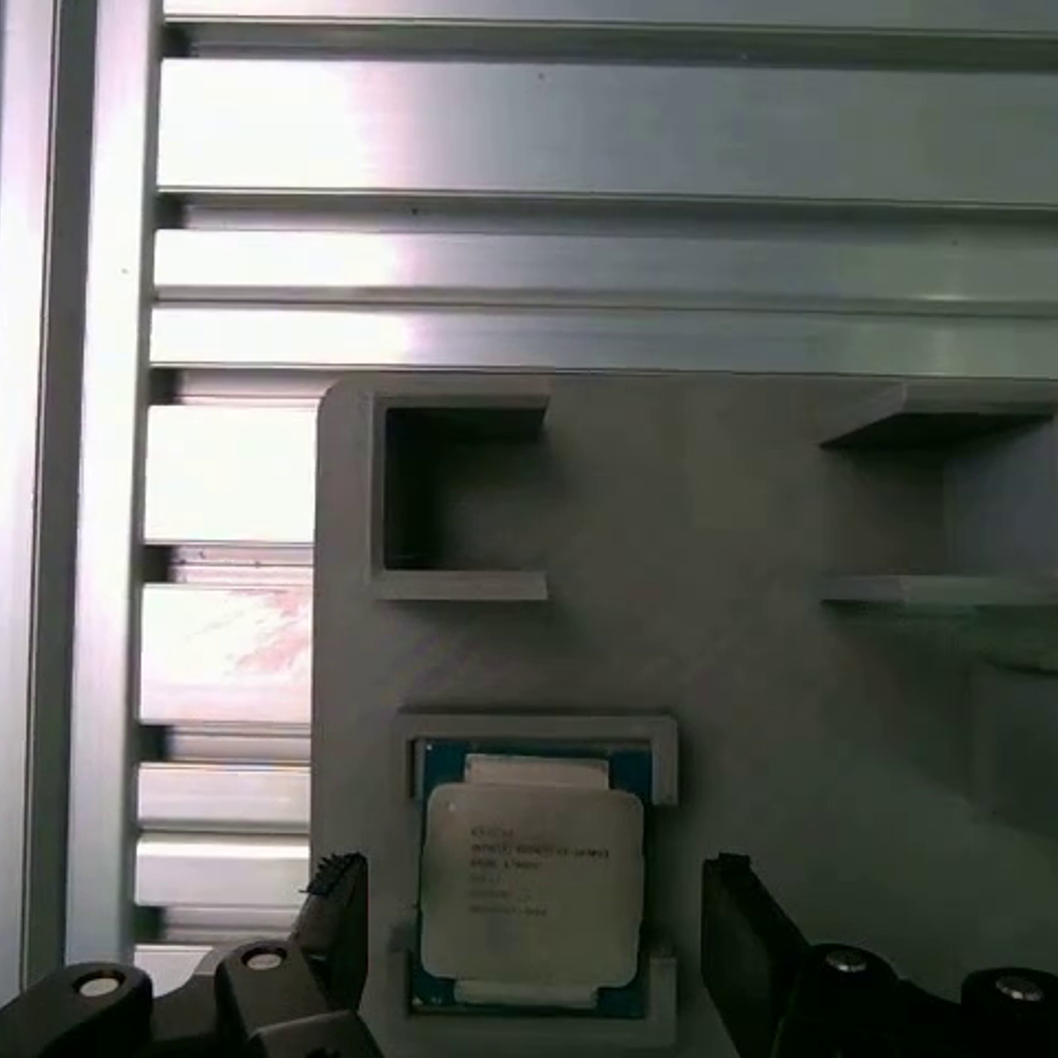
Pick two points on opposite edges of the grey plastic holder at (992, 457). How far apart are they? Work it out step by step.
Real size ≈ 3.8 cm
Opposite edges: (957, 384), (957, 605)
Apparent size = 605 − 384 = 221 px
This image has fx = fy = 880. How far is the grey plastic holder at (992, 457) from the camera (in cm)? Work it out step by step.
Distance = focal length × real size ÷ apparent size = 880 × 3.8 ÷ 221 = 15.1 cm
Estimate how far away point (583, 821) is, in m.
0.170
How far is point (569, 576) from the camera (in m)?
0.187
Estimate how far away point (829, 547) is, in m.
0.186
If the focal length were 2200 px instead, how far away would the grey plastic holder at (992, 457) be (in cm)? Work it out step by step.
Distance = focal length × real size ÷ apparent size = 2200 × 3.8 ÷ 221 = 37.8 cm
